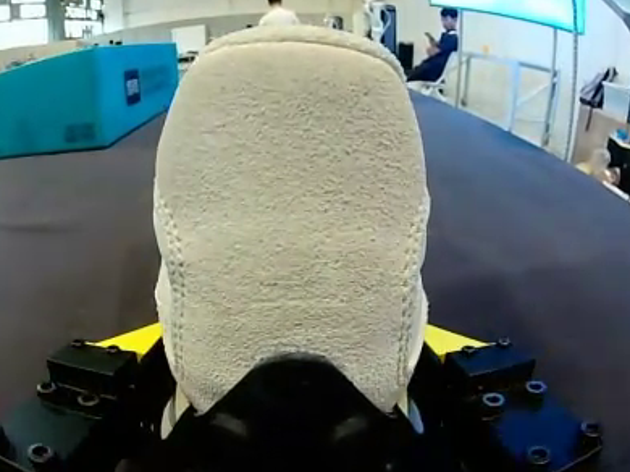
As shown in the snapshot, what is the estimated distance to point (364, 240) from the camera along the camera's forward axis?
6.3 centimetres

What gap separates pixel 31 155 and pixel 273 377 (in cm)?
54.0

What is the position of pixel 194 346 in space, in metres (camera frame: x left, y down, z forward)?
(0.024, 0.023, 0.064)

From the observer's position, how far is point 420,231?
66 millimetres

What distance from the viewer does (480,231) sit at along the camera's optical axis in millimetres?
231

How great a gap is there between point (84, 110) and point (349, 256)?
45.5 centimetres

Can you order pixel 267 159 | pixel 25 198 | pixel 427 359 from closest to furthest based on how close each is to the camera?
pixel 267 159 < pixel 427 359 < pixel 25 198

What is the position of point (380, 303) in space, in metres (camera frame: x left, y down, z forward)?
(-0.013, 0.013, 0.066)

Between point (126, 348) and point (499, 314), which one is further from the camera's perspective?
point (499, 314)

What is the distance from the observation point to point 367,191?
0.202ft

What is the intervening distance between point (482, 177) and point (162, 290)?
1.119ft

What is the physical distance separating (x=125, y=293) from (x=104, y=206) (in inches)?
4.94

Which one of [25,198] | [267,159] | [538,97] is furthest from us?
[538,97]

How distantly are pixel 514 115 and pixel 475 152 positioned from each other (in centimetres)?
321.4

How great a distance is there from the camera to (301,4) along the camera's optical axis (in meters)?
5.306

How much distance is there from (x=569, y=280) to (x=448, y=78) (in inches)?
150.43

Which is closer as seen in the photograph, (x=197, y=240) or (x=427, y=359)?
(x=197, y=240)

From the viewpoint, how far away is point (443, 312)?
163mm

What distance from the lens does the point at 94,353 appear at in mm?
66

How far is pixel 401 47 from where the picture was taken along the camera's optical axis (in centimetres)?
360.5

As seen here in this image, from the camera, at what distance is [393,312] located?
0.066 m

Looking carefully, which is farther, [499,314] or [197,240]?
[499,314]

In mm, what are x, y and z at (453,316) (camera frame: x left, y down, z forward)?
(-70, 42, 161)
